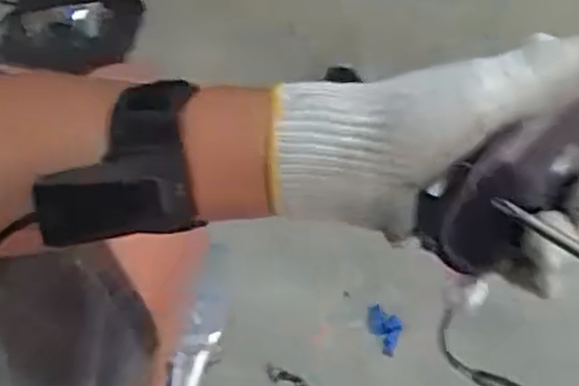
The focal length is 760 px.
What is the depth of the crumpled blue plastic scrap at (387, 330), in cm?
86.9
